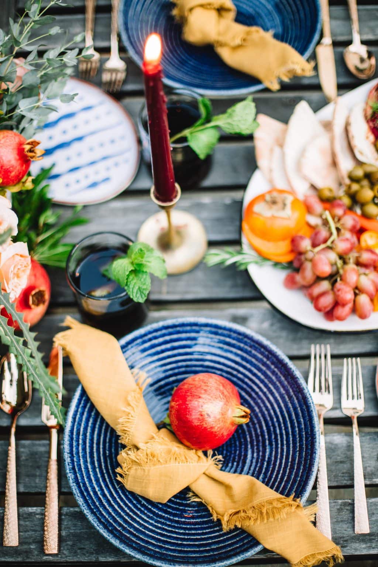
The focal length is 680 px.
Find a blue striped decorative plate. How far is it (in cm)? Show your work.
Location: (88, 147)
Opposite edges: (86, 204), (90, 85)
Apparent size = sqrt((90 - 86)**2 + (204 - 85)**2) = 119 px
True size ~ 15.3 cm
Distance from the camera = focal length * true size / apparent size = 680 * 15.3 / 119 = 87.4 cm
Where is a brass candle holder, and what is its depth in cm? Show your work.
Location: (175, 235)
Opposite edges: (151, 188), (193, 267)
Apparent size = sqrt((193 - 151)**2 + (267 - 188)**2) = 89 px
True size ~ 11.0 cm
Distance from the camera = focal length * true size / apparent size = 680 * 11.0 / 89 = 84.0 cm
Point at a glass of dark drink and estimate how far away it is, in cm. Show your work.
Location: (99, 287)
Opposite edges: (86, 236), (119, 337)
Apparent size = sqrt((119 - 86)**2 + (337 - 236)**2) = 106 px
True size ~ 11.9 cm
Distance from the camera = focal length * true size / apparent size = 680 * 11.9 / 106 = 76.3 cm
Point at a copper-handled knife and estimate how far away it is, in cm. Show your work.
Location: (52, 460)
Opposite edges: (50, 552), (55, 348)
Apparent size = sqrt((55 - 50)**2 + (552 - 348)**2) = 204 px
True size ~ 21.6 cm
Distance from the camera = focal length * true size / apparent size = 680 * 21.6 / 204 = 72.0 cm
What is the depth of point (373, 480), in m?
0.74
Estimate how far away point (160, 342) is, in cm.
74.3
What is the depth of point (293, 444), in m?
0.69
